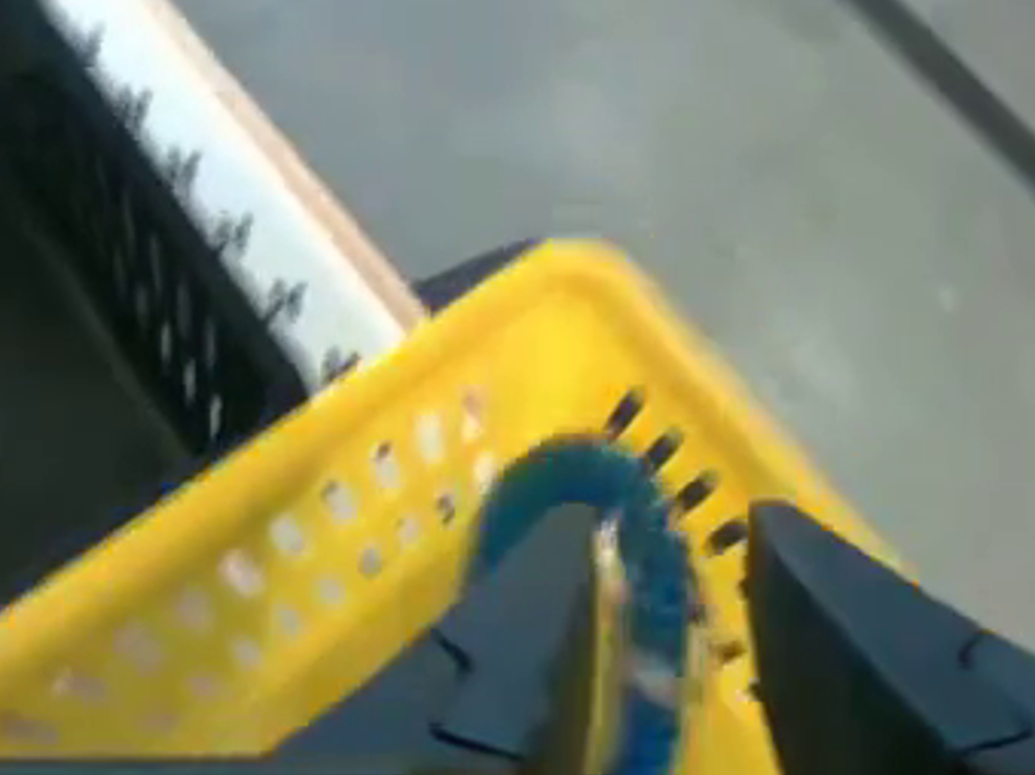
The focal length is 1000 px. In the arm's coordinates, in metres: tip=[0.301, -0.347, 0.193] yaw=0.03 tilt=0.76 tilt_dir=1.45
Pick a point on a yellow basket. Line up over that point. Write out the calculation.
Yellow basket: pixel (224, 620)
Spot straight below the gripper: (541, 711)
Error right in the image ≈ -0.054 m
Error up in the image ≈ -0.003 m
Image right, in the arm's axes = (cos(yaw), sin(yaw)) = (cos(0.03), sin(0.03)) = (1.000, 0.030)
Image up, in the arm's axes = (-sin(yaw), cos(yaw)) = (-0.030, 1.000)
Move = error right * image right + error up * image up = -0.054 * (1.000, 0.030) + (-0.003) * (-0.030, 1.000) = (-0.054, -0.005) m
New position = tip + move = (0.301, -0.347) + (-0.054, -0.005) = (0.247, -0.352) m
Length of the move = sqrt((-0.054)^2 + (-0.005)^2) = 0.054 m
Lined up before moving (within 0.02 m)? 0.054 >= 0.02, so no
